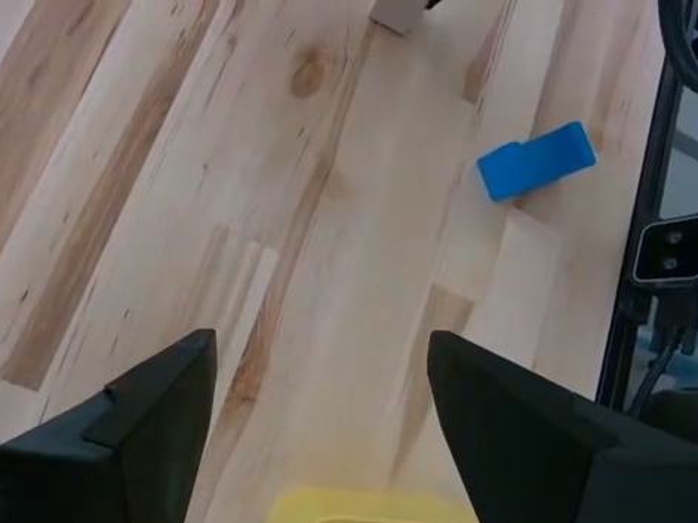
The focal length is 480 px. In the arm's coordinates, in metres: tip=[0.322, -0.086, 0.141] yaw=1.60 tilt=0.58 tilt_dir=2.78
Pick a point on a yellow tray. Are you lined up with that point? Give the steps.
Yellow tray: at (311, 511)
Spot straight below the gripper: (239, 357)
Gap right in the image ~ 0.034 m
Gap up in the image ~ -0.074 m
Image right, in the arm's axes = (cos(yaw), sin(yaw)) = (cos(1.60), sin(1.60)) = (-0.029, 1.000)
Image up, in the arm's axes = (-sin(yaw), cos(yaw)) = (-1.000, -0.029)
Move = gap right * image right + gap up * image up = 0.034 * (-0.029, 1.000) + (-0.074) * (-1.000, -0.029) = (0.073, 0.036) m
New position = tip + move = (0.322, -0.086) + (0.073, 0.036) = (0.395, -0.050) m
Length of the move = sqrt(0.073**2 + 0.036**2) = 0.081 m
Lined up (within 0.02 m)? 0.081 >= 0.02, so no
